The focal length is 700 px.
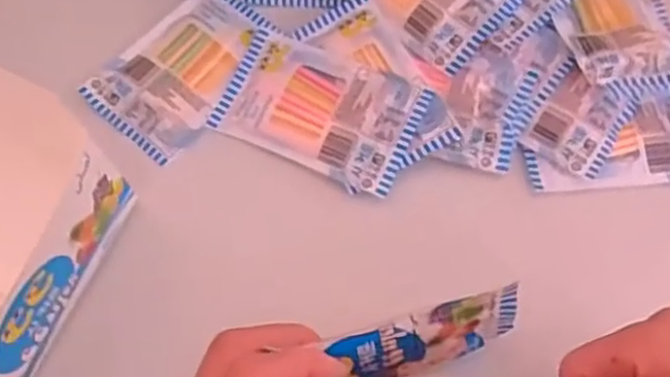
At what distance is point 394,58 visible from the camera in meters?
0.37

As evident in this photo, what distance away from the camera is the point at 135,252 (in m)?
0.36

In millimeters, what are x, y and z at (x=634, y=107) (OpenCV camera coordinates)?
(159, -43, 371)

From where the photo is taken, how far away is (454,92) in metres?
0.36

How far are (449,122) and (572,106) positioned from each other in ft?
0.21

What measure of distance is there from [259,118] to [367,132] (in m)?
0.06

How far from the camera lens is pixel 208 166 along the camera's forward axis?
0.36 meters

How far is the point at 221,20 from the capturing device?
388 mm

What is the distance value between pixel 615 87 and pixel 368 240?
0.15 metres

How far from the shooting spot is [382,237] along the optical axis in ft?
1.20

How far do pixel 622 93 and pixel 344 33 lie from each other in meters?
0.15

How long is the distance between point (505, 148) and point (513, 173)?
0.044 feet

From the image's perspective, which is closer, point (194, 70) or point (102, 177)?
point (102, 177)

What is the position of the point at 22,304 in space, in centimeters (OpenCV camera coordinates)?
(-12.0, 4.4, 26.8)

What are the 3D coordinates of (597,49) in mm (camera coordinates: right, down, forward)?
(135, -71, 360)

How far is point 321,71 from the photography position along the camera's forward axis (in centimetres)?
37.3

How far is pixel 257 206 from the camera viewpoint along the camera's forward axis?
362 mm

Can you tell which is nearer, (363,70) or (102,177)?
(102,177)

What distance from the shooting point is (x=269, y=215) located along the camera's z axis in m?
0.36

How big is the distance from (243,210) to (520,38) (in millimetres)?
171

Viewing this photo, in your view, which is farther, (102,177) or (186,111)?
(186,111)
